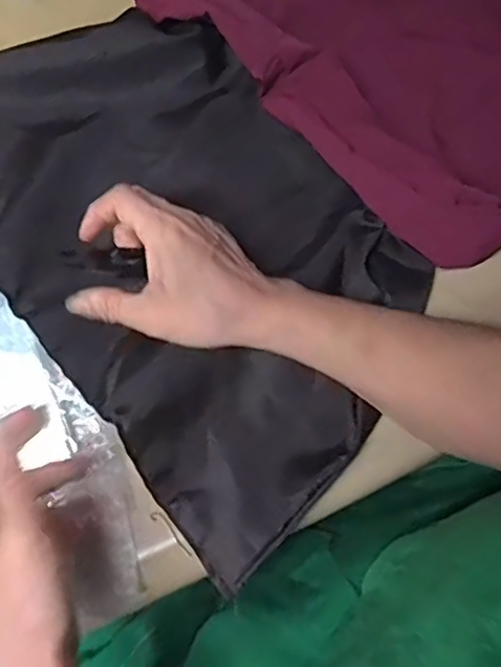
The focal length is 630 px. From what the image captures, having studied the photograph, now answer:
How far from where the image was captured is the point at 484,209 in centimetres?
41.3

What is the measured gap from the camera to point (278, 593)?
42.6 centimetres

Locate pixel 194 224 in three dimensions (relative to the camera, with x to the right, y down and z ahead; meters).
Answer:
(-0.036, -0.070, 0.390)

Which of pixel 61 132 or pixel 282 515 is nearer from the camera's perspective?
pixel 282 515

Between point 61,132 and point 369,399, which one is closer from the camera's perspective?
point 369,399

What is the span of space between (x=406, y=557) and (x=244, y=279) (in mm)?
172

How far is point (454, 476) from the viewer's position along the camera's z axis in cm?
45.9

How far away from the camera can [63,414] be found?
0.42 metres

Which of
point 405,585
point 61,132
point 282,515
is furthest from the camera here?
point 61,132

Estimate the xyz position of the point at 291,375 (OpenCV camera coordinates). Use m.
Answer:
(0.025, 0.024, 0.423)

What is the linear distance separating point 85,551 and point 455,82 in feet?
1.43

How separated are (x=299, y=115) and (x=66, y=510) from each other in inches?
12.65

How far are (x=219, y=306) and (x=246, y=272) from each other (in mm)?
33

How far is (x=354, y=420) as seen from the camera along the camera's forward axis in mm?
415

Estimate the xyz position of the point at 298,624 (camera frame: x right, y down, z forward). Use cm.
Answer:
(2.5, 16.3, 39.4)

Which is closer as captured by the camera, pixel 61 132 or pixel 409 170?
pixel 409 170

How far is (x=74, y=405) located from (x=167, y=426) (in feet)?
0.21

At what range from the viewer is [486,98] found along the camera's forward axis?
49.2cm

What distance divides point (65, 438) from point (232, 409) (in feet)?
0.36

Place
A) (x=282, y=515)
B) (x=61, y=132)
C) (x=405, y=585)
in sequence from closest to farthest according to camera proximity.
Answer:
(x=405, y=585) < (x=282, y=515) < (x=61, y=132)

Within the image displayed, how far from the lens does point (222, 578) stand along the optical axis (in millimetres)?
380

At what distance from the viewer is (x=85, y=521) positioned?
393 mm

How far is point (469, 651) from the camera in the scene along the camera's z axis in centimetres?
23.9
